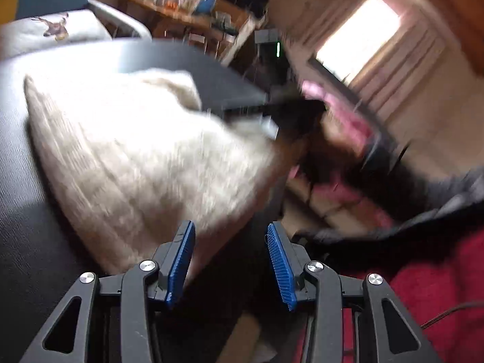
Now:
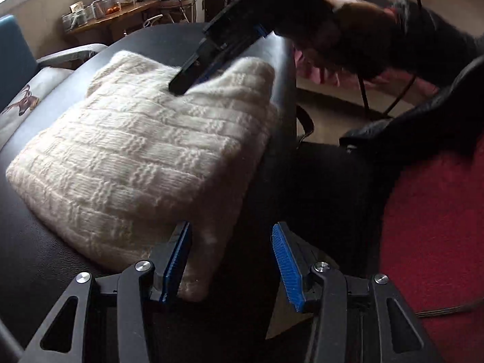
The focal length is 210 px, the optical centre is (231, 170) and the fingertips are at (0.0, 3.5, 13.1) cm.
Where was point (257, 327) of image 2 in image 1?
[219, 352]
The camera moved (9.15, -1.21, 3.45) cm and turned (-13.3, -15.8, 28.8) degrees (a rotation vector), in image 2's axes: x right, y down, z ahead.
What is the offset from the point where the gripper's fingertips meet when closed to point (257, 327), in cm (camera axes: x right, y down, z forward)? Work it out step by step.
In image 1: (219, 352)
Lens distortion: too large to triangulate
Estimated depth ≈ 14.3 cm
Right of the camera ≈ 2.3 cm
Down from the camera ≈ 13.6 cm
Offset = (right, down, depth) − fingertips = (2.3, 13.6, 14.3) − (0.0, 3.5, 13.1) = (2.3, 10.1, 1.2) cm
Would the fingertips close on that exact spot? no
